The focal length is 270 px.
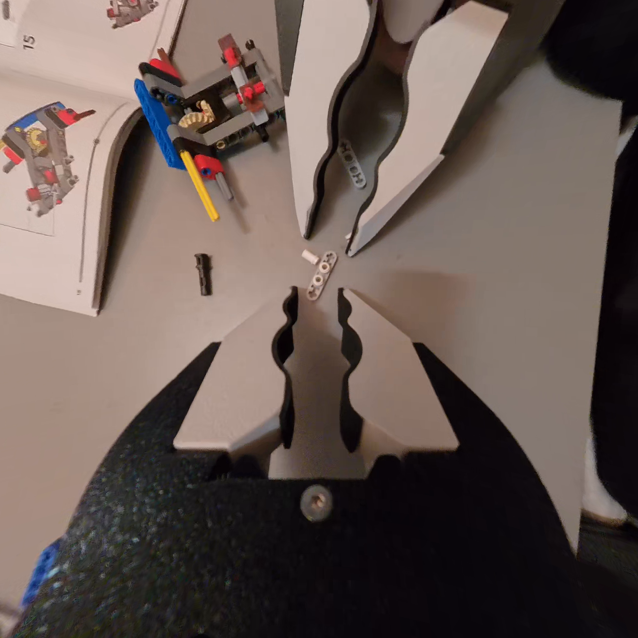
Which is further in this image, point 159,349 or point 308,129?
point 159,349

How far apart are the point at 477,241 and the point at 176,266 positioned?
18.2 cm

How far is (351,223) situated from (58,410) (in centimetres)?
20.2

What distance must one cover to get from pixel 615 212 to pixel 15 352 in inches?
15.20

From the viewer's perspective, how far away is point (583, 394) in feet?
0.523

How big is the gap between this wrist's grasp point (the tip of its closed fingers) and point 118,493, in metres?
0.117

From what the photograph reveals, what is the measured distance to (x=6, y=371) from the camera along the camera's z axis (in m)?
0.153

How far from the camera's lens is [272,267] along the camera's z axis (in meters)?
0.160

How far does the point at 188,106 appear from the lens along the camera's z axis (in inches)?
6.07

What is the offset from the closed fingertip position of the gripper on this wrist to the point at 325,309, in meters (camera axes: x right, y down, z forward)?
(0.004, 0.009, 0.007)

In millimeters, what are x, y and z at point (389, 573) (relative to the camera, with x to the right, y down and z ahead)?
(11, 40, 42)

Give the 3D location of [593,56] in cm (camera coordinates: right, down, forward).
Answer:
(15.6, -14.9, 15.3)

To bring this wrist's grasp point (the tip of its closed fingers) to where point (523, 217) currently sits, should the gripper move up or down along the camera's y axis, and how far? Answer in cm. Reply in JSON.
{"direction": "up", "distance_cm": 4.8}

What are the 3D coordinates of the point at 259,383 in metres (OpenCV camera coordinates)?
(-0.018, 0.019, 0.079)

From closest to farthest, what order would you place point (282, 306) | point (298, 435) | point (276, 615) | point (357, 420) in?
point (276, 615)
point (357, 420)
point (282, 306)
point (298, 435)

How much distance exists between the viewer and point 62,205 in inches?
5.62

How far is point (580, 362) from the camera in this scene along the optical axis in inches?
6.31

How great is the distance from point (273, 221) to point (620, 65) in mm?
215

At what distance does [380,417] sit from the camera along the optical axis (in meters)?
0.070

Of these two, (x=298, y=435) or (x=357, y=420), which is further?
(x=298, y=435)

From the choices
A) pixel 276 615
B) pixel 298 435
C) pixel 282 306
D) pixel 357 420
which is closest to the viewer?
pixel 276 615

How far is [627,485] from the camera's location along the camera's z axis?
7.25 inches

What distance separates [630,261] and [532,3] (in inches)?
6.80

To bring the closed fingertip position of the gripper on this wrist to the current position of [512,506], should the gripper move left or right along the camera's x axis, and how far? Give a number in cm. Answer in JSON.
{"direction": "right", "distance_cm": 3.9}

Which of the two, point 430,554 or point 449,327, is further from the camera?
point 449,327

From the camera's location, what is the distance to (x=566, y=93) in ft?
0.551

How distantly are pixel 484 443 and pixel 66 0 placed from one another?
30.9 centimetres
